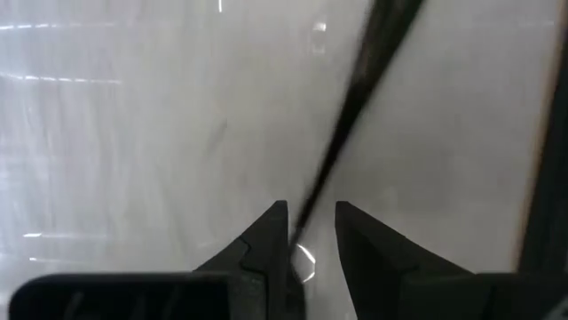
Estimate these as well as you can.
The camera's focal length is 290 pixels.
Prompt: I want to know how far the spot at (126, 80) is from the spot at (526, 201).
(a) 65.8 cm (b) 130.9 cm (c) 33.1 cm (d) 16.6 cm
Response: (d) 16.6 cm

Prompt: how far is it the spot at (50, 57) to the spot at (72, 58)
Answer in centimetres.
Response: 0.9 cm

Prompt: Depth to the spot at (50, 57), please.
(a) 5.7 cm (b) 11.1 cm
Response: (b) 11.1 cm

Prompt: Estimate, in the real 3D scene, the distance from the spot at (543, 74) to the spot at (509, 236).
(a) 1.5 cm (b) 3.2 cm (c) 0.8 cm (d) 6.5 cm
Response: (d) 6.5 cm

